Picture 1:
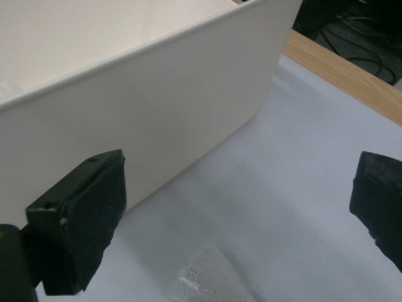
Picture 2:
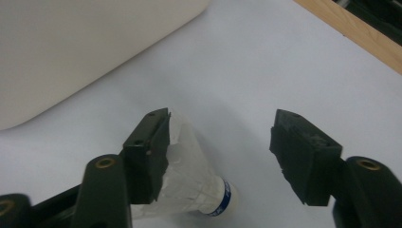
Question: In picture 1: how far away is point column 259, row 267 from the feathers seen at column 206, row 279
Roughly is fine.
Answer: approx. 41 mm

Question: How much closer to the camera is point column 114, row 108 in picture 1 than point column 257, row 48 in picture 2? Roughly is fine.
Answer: 106 mm

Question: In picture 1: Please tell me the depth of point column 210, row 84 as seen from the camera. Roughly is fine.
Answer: approx. 163 mm

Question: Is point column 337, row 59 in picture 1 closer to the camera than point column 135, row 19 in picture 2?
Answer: no

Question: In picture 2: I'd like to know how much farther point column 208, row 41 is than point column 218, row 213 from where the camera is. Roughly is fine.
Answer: approx. 84 mm

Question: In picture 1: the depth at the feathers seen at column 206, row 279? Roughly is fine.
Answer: approx. 197 mm

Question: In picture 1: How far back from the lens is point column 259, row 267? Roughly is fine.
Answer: approx. 203 mm

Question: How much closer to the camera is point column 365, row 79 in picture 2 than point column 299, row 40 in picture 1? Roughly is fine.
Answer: 178 mm

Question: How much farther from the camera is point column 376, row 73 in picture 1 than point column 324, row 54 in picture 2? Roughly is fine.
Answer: 1135 mm

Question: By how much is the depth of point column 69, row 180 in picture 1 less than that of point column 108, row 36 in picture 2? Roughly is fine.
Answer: 68 mm

